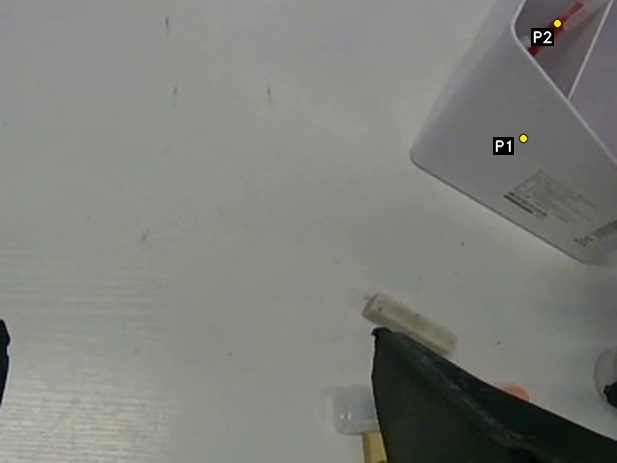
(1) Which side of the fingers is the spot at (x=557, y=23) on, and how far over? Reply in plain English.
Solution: Measured sideways from the fingers, the position of the spot at (x=557, y=23) is 20.6 centimetres right.
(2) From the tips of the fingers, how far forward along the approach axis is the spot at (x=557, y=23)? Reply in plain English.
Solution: Moving straight along its axis, the tool tip reaches the level of the spot at (x=557, y=23) after 27.8 centimetres.
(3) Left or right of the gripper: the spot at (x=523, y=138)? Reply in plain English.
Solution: With respect to the fingers, the spot at (x=523, y=138) is located on the right.
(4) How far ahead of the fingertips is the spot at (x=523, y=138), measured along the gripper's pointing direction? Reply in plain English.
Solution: For the fingertips to be even with the spot at (x=523, y=138), the arm must advance 21.7 centimetres.
